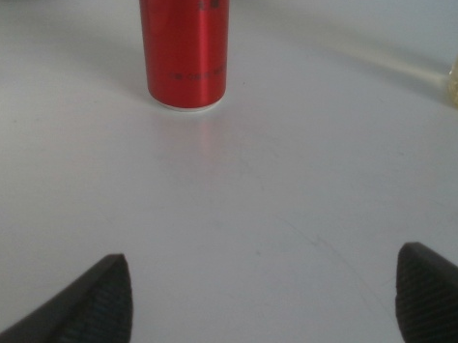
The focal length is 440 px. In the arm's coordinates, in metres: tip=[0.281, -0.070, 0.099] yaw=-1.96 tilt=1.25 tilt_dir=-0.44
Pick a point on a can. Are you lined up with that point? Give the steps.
Can: pixel (185, 48)
Spot straight below the gripper: below the picture
Gap right in the picture ~ -0.043 m
Gap up in the picture ~ 0.202 m
Picture right, in the arm's axes = (cos(yaw), sin(yaw)) = (cos(-1.96), sin(-1.96)) = (-0.379, -0.925)
Picture up, in the arm's axes = (-sin(yaw), cos(yaw)) = (0.925, -0.379)
Move = gap right * picture right + gap up * picture up = -0.043 * (-0.379, -0.925) + 0.202 * (0.925, -0.379) = (0.203, -0.037) m
Goal = tip + move = (0.281, -0.070) + (0.203, -0.037) = (0.484, -0.107) m
Length of the move = sqrt(0.203**2 + (-0.037)**2) = 0.206 m
Lined up (within 0.02 m)? 0.206 >= 0.02, so no
